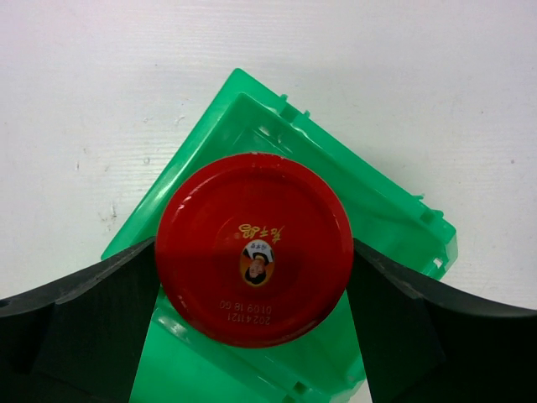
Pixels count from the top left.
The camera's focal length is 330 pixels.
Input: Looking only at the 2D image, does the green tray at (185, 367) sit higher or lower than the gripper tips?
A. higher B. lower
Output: B. lower
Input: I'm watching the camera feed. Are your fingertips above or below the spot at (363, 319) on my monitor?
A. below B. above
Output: B. above
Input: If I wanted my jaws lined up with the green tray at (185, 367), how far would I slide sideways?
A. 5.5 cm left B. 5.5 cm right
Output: A. 5.5 cm left
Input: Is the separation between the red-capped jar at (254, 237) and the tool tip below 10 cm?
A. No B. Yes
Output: B. Yes
